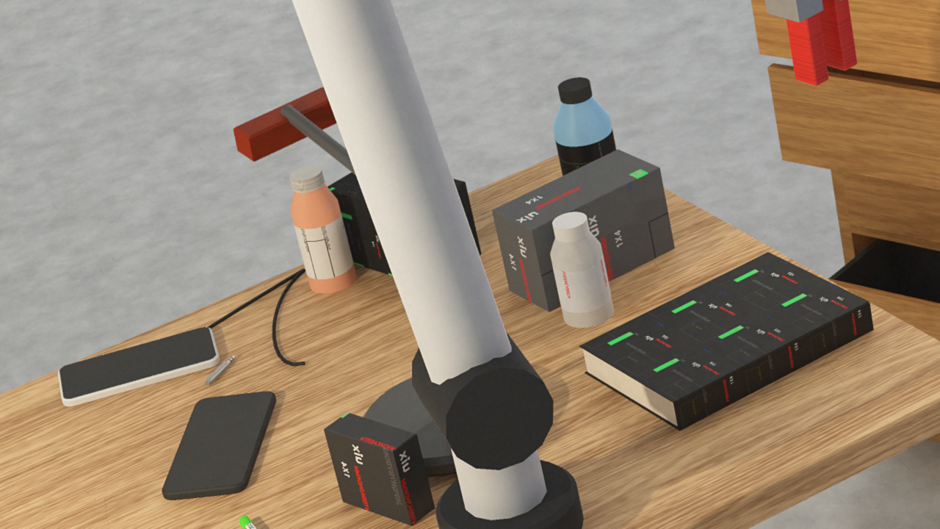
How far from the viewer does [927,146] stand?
3.014 meters

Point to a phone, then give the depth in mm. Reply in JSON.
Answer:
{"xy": [219, 446], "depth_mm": 2173}

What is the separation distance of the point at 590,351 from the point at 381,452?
0.776ft

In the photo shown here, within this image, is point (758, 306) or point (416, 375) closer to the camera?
point (416, 375)

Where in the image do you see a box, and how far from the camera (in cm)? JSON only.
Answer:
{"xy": [610, 211], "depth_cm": 228.3}

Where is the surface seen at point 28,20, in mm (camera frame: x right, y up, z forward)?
(-937, 516, 5515)

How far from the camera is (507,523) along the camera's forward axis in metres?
1.934

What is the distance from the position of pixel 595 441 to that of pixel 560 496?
134mm

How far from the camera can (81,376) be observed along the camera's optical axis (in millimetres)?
2331

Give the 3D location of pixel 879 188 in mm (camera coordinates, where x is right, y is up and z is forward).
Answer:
(512, 95, 3254)

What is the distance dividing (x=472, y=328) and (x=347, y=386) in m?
0.390

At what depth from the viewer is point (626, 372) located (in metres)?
2.108

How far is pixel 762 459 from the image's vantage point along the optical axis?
2005mm

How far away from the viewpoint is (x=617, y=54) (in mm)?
4738

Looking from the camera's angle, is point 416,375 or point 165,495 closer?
point 416,375

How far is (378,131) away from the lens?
70.27 inches

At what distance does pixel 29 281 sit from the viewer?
4.392m

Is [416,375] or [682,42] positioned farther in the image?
[682,42]

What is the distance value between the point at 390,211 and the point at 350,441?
0.892 feet
